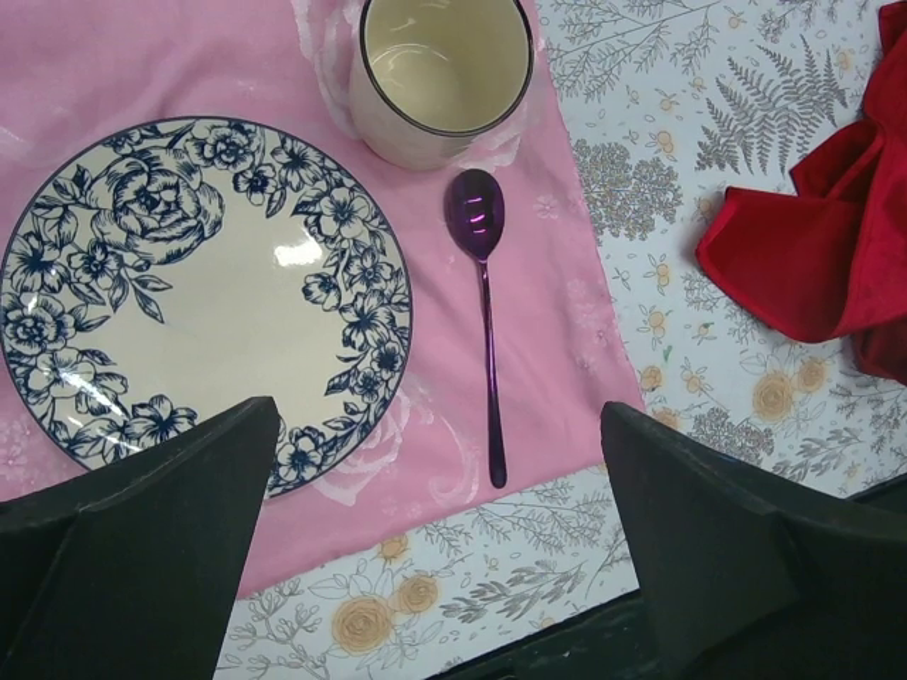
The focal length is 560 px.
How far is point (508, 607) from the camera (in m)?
0.393
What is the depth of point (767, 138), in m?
0.427
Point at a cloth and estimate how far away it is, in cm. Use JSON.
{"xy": [832, 284], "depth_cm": 42.1}
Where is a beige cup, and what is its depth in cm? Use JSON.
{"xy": [442, 67], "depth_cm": 32.7}
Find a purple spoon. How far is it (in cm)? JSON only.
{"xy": [474, 201], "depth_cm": 35.0}
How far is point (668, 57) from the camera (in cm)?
40.0
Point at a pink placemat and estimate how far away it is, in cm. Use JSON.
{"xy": [89, 67], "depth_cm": 28.8}
